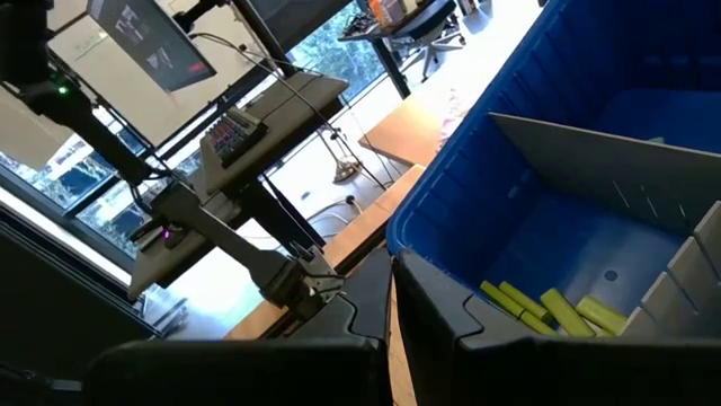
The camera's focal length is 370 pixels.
The camera is separated from pixel <379, 301> by 3in.
Along the camera's viewing axis, pixel <18, 162> is 97in out.
The Euclidean distance from pixel <162, 161> to pixel <116, 23> measures 74in.
Going straight from pixel <42, 365> to pixel <656, 234> covers 114in.
The camera depth at pixel <656, 234> is 17in.
